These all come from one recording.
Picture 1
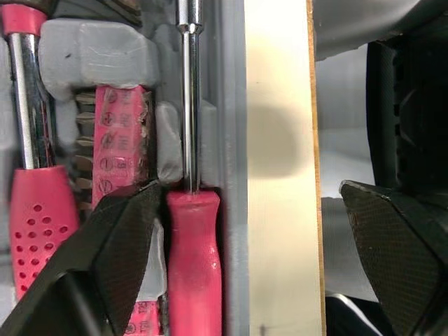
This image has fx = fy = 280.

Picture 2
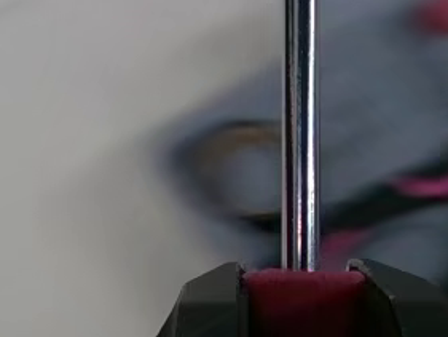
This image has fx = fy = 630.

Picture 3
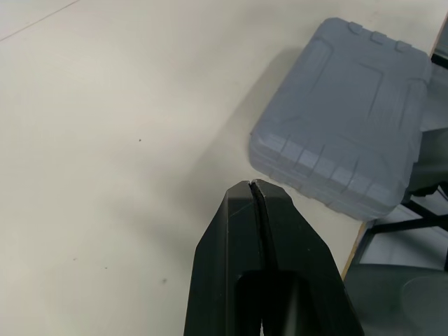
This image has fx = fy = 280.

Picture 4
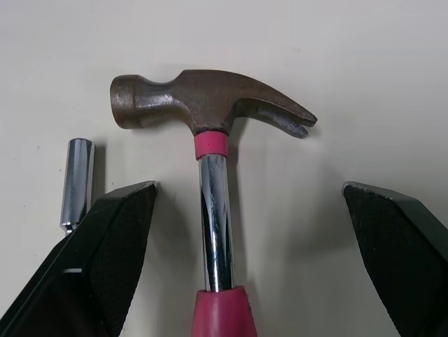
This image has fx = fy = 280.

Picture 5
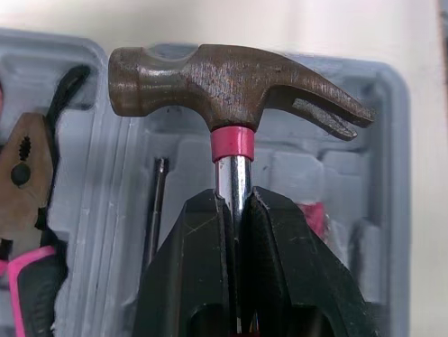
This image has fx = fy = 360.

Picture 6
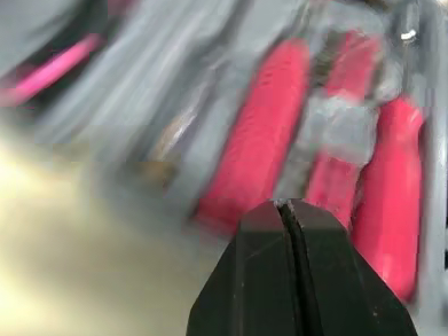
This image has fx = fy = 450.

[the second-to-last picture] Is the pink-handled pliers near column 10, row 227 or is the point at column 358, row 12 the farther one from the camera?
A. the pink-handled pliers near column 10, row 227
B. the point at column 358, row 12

B

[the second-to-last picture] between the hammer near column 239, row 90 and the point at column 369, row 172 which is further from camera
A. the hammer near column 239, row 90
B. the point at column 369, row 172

B

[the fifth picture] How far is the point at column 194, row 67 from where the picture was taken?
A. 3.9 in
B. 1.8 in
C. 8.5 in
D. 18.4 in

A

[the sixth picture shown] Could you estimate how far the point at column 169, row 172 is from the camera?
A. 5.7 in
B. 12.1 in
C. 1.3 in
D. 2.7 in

A

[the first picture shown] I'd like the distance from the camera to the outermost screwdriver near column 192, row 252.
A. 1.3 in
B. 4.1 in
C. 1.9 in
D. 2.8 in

B

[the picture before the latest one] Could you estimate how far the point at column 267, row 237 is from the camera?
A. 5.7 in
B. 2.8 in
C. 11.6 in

B

